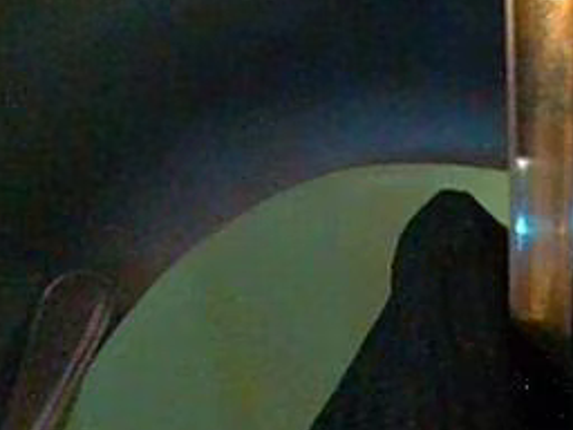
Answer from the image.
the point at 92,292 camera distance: 0.229m
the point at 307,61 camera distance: 0.241m
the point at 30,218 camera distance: 0.218m
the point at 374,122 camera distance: 0.250m
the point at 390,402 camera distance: 0.066m
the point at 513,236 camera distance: 0.075m
